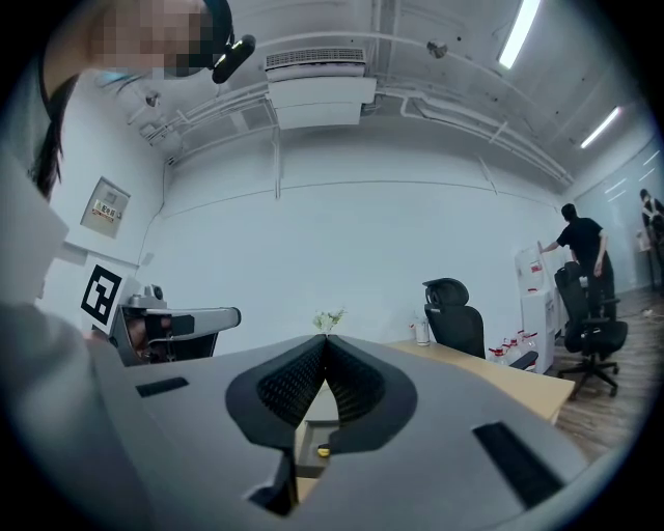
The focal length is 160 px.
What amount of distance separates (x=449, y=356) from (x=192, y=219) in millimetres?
2430

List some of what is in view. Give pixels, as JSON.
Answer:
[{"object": "wall sign", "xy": [107, 206]}]

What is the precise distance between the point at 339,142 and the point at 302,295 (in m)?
1.672

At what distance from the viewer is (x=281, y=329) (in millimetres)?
1061

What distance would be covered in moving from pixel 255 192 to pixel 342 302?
129.7cm

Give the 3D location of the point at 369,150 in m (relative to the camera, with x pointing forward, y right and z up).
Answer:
(1.480, 0.438, 1.193)

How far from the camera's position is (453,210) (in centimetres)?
126.4

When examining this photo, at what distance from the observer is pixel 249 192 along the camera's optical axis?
4.539 ft

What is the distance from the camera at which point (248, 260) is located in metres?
1.208

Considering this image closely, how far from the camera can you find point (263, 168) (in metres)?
1.452

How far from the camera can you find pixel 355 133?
1.575 m

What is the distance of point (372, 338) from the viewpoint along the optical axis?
40.18 inches

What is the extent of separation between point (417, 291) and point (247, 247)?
1.422 metres

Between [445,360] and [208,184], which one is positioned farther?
[208,184]

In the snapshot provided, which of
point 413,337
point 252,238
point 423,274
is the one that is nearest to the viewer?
point 413,337

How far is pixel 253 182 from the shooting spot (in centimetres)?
141.5

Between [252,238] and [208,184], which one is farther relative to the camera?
[208,184]

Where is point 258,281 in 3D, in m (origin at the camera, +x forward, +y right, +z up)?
(1.160, -0.556, -0.170)
